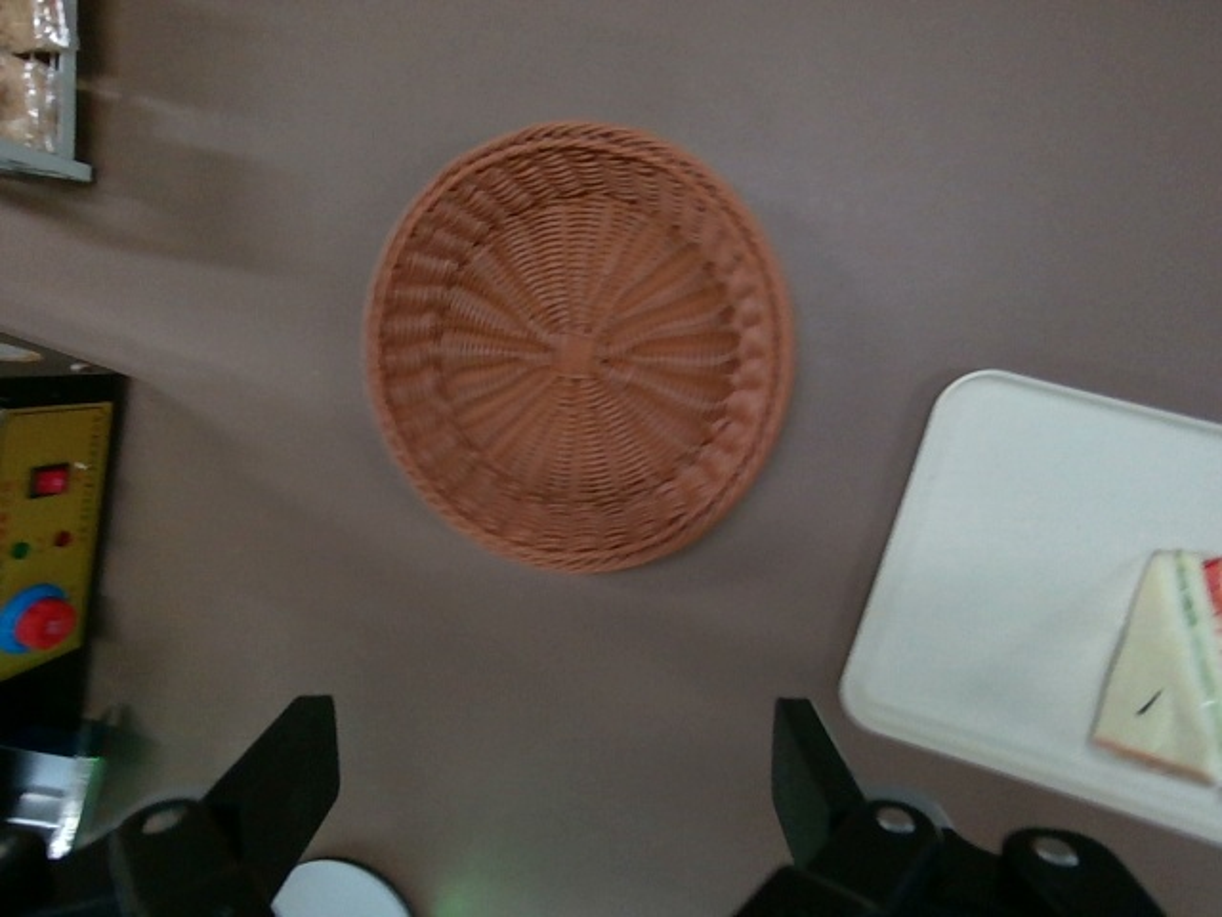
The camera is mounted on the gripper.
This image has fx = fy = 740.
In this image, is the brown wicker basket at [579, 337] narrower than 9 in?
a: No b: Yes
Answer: a: No
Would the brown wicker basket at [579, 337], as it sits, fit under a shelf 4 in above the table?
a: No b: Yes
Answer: b: Yes
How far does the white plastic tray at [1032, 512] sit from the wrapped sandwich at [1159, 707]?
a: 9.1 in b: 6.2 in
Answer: b: 6.2 in
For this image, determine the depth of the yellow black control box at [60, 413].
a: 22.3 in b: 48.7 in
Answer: a: 22.3 in
